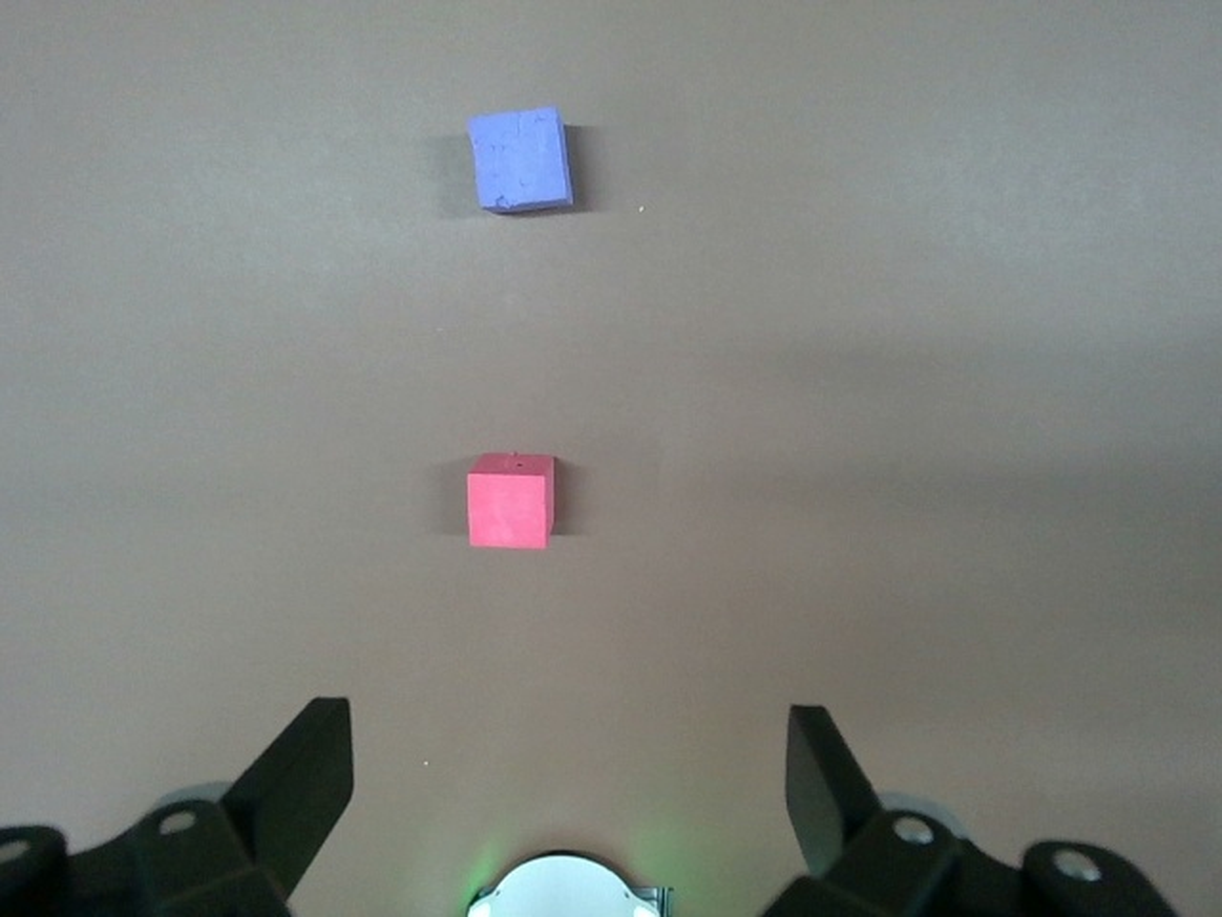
The real width of the purple-blue cube at column 518, row 159 is roughly 7 centimetres.
The real width of the pinkish-red cube at column 510, row 505 is roughly 7 centimetres.
In this image, the depth of the purple-blue cube at column 518, row 159 is roughly 50 centimetres.
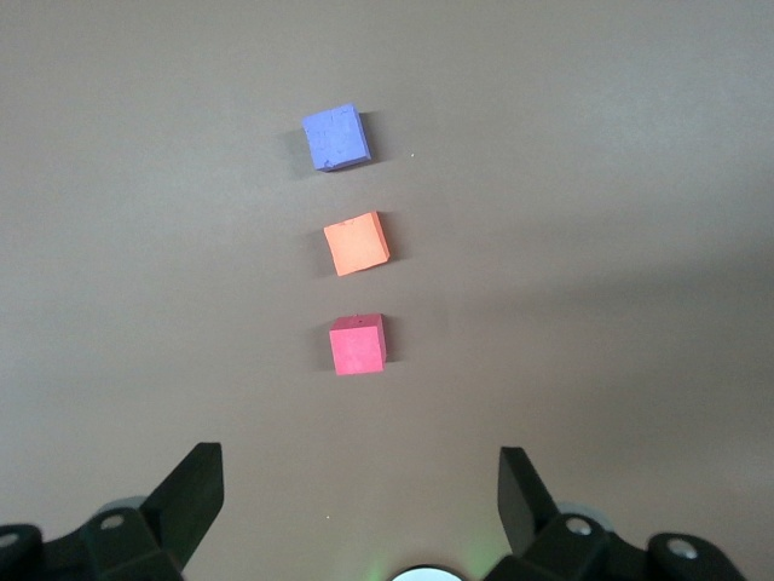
In this image, the depth of the orange block is roughly 57 centimetres.
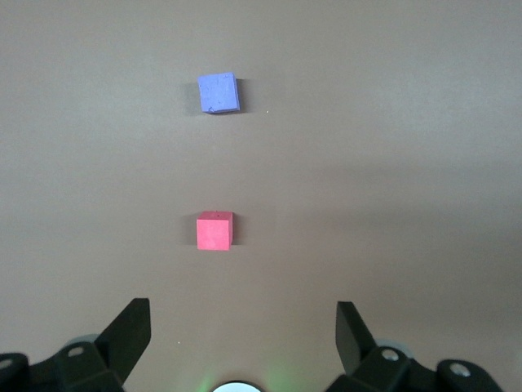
In this image, the depth of the purple-blue cube at column 219, row 92 is roughly 54 centimetres.
